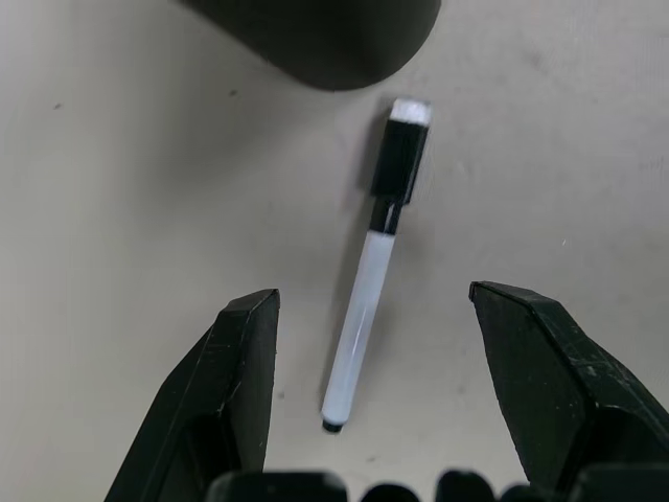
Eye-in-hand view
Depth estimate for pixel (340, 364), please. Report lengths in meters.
~0.135 meters.
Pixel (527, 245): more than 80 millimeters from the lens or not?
Yes.
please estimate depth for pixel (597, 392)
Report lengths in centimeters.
~6.2 centimeters.
